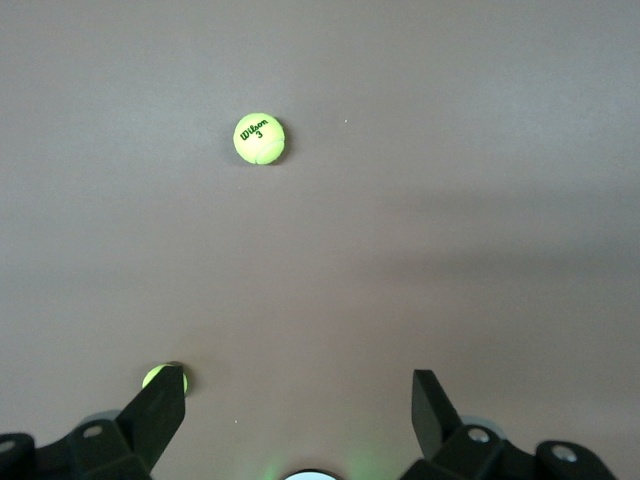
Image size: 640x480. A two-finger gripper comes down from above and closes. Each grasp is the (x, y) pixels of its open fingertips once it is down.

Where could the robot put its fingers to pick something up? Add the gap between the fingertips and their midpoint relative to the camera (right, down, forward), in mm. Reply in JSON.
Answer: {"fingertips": [[253, 170], [268, 107]], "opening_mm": 87, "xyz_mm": [-86, -144, 532]}

